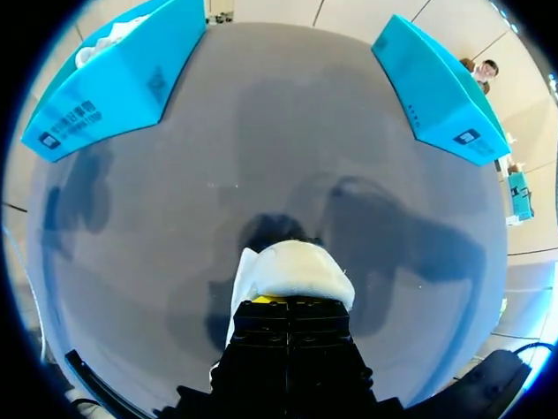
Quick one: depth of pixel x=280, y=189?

20 cm, roughly.

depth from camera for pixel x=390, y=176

Looks like 22 cm.

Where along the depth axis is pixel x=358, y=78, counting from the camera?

Depth: 26 cm.

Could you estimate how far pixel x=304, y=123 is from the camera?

Around 22 cm.

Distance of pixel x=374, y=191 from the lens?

I'd estimate 21 cm.

